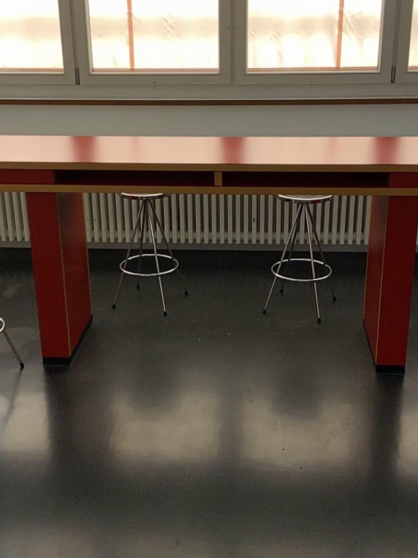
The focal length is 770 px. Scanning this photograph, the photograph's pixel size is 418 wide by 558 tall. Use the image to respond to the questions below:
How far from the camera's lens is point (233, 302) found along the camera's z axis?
3.90 m

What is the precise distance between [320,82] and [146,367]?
6.55ft

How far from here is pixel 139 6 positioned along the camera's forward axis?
428 centimetres

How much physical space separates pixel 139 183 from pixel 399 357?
1.28 m

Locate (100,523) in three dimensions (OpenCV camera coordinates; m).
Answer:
(-0.33, 0.74, 2.36)

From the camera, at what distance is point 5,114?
4.40 metres

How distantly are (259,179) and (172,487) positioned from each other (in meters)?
1.16

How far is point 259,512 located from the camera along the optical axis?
94.6 inches

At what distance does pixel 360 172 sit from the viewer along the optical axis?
9.44ft

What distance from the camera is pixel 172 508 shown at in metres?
2.42

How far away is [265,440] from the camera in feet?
9.07

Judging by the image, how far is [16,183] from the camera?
2.98 m

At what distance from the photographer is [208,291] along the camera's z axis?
4.02 metres

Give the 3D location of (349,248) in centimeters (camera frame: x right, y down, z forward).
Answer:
(82, -18, 452)

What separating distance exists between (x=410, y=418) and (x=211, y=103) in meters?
2.23

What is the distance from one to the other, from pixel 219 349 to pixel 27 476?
1.12 metres

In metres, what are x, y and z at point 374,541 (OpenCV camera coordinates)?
(0.48, 0.76, 2.27)

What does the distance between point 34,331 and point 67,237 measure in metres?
0.59
